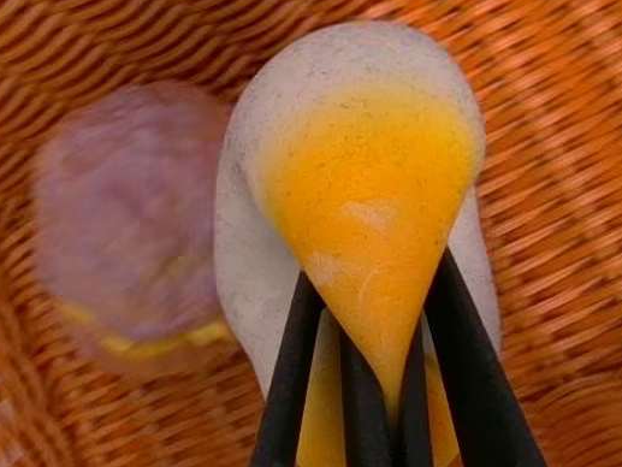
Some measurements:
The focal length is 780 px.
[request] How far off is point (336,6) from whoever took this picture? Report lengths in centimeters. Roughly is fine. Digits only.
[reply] 22
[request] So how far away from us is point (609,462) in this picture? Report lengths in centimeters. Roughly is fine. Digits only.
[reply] 17
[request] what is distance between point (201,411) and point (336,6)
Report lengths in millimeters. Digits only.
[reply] 125
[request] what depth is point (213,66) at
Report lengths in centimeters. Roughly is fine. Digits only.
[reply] 23
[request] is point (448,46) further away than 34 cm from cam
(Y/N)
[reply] N.
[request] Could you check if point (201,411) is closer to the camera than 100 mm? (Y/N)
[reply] N.
